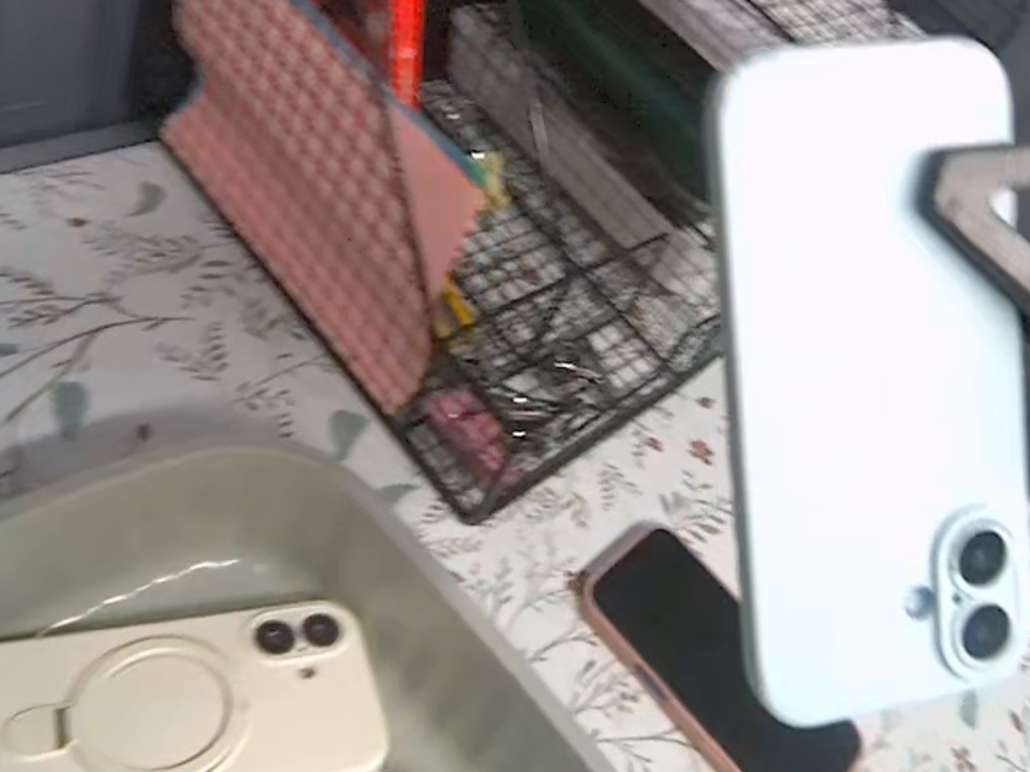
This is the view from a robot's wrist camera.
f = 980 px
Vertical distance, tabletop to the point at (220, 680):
0.9 inches.
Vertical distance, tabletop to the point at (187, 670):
0.9 inches.
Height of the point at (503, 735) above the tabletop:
1.4 inches.
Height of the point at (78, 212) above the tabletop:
0.0 inches.
